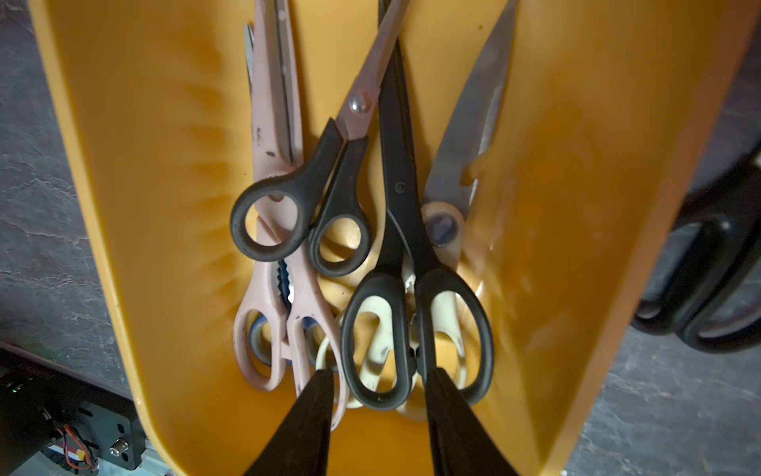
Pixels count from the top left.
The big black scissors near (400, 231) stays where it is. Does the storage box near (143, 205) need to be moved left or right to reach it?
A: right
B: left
A
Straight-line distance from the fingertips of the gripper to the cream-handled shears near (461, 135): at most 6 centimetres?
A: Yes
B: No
B
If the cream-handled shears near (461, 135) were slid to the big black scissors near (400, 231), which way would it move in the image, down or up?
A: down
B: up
A
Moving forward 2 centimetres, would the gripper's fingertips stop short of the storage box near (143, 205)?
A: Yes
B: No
A
